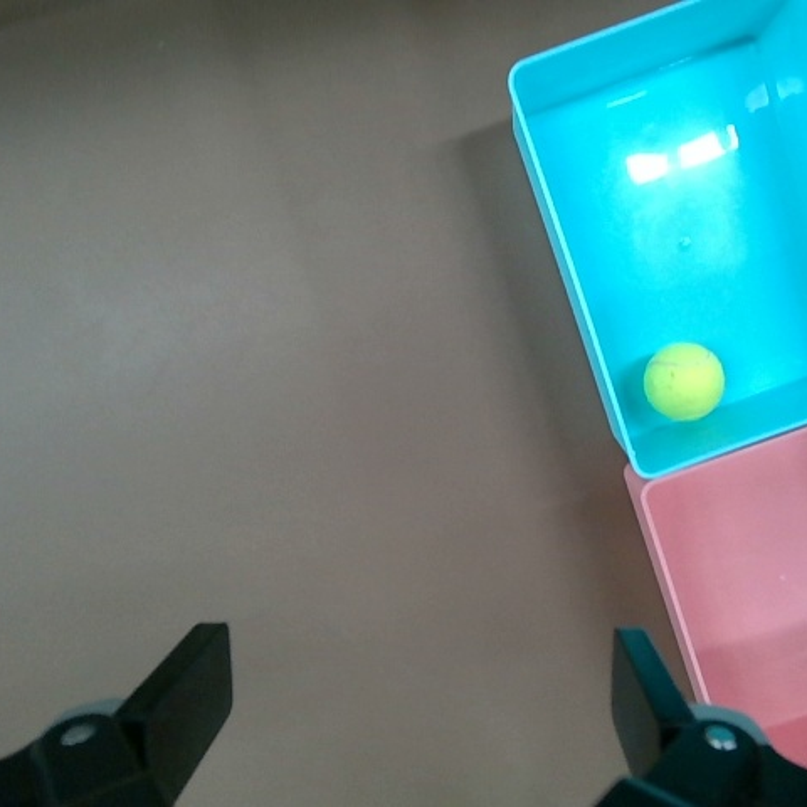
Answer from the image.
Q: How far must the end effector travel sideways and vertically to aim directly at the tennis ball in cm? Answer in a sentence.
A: Lining up the fingers on the tennis ball means moving them 19.0 cm right and 4.3 cm up.
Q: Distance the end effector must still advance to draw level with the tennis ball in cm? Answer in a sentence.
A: The forward offset of the tennis ball from the gripper's fingertips along the gripper's axis is 37.4 cm.
